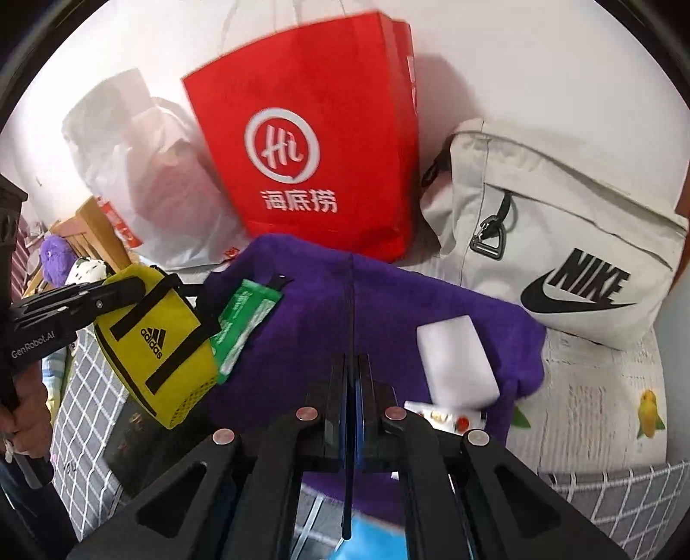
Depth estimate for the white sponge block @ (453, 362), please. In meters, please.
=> 0.195
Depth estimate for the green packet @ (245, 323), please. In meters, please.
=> 0.277
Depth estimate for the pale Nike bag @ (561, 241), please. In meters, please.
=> 0.176
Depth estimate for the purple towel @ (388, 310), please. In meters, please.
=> 0.271
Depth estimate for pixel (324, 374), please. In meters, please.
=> 0.239
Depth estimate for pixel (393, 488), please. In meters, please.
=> 0.162
